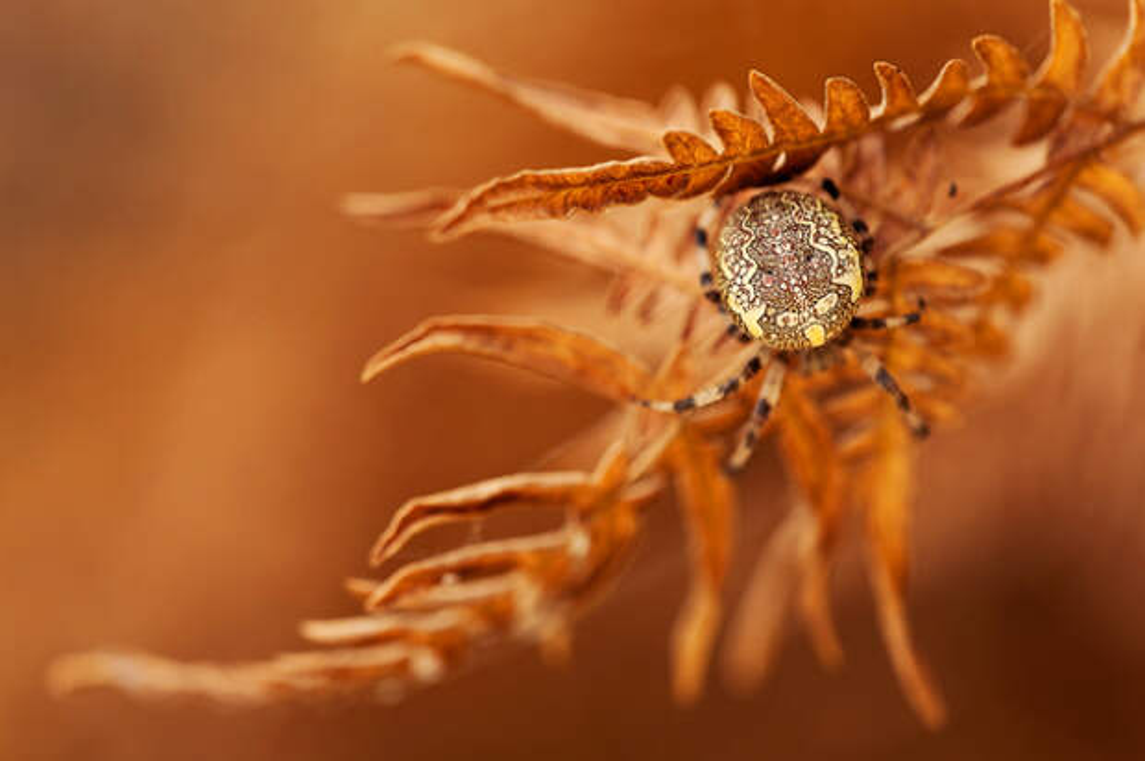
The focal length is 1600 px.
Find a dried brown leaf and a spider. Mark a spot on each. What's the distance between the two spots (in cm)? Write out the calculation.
Dried brown leaf: at (704, 556), depth ≈ 13.2 cm
Spider: at (789, 298), depth ≈ 11.4 cm
Gap in the image plane ≈ 2.1 cm
Depth gap = 13.2 − 11.4 = 1.8 cm
Straight-line distance = √(gap in the image plane² + depth gap²) = √(2.1² + 1.8²) = 2.8 cm
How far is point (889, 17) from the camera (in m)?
0.173
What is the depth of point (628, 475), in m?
0.124
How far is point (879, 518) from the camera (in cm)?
13.4
